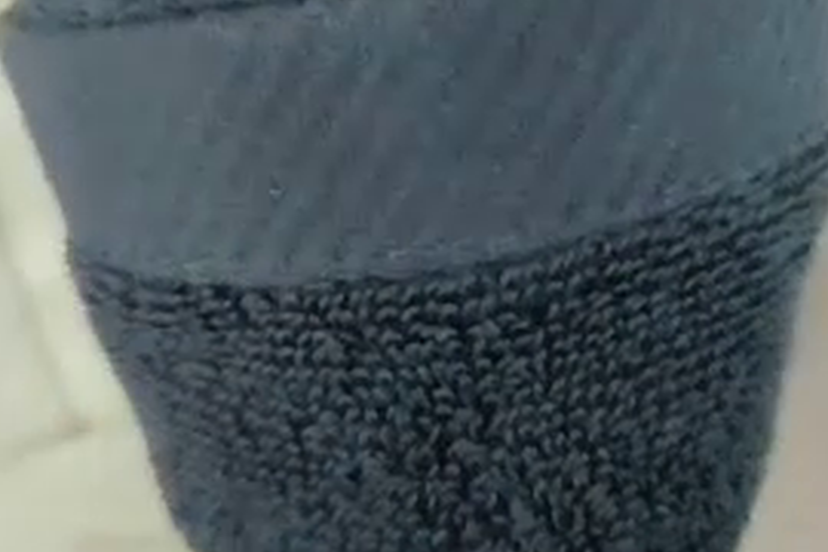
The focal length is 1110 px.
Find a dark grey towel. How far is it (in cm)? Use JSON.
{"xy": [440, 283], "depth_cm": 7.5}
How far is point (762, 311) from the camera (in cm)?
8.5
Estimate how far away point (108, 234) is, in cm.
7.9
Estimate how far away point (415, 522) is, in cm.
8.5
